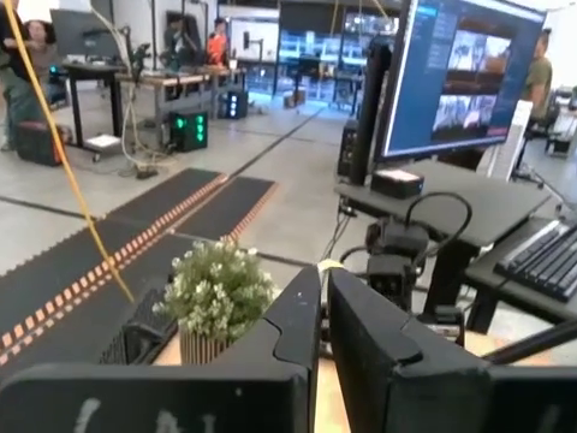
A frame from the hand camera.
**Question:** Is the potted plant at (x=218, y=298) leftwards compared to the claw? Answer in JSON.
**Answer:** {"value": true}

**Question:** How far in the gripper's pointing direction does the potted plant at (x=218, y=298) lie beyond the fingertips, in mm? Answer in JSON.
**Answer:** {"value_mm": 364}

